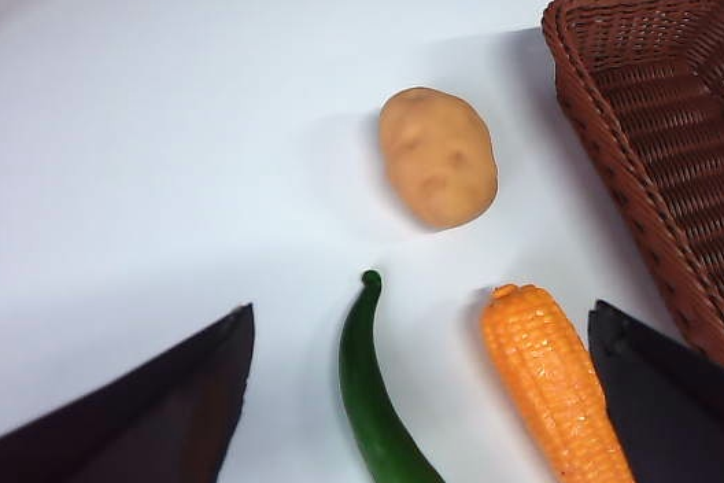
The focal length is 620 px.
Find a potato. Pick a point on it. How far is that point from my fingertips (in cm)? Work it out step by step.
Where the fingertips would meet: pixel (422, 324), depth ~ 13.3 cm
Potato: pixel (439, 157), depth ~ 34.6 cm
Ahead = object depth - fingertip depth = 34.6 - 13.3 = 21.3 cm
Right of the fingertips ~ 0.9 cm
Down from the fingertips ~ -5.0 cm
Straight-line distance = sqrt(ahead**2 + right**2 + down**2) = sqrt(21.3**2 + 0.9**2 + (-5.0)**2) = 21.9 cm
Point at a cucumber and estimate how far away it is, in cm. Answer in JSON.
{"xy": [387, 424], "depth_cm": 28.9}
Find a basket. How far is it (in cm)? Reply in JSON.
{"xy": [715, 172], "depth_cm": 44.9}
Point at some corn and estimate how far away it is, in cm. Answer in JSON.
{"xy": [562, 395], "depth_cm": 30.2}
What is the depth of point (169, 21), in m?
0.418
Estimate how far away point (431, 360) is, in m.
0.356
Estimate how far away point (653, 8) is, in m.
0.457
